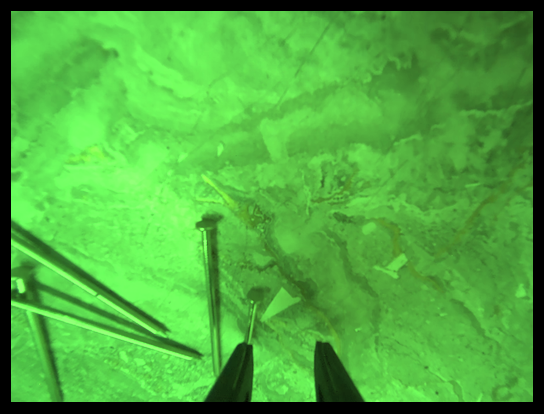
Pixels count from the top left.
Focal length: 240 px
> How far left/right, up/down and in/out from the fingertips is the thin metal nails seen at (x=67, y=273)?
Left by 8.3 centimeters; up by 3.3 centimeters; forward by 0.7 centimeters
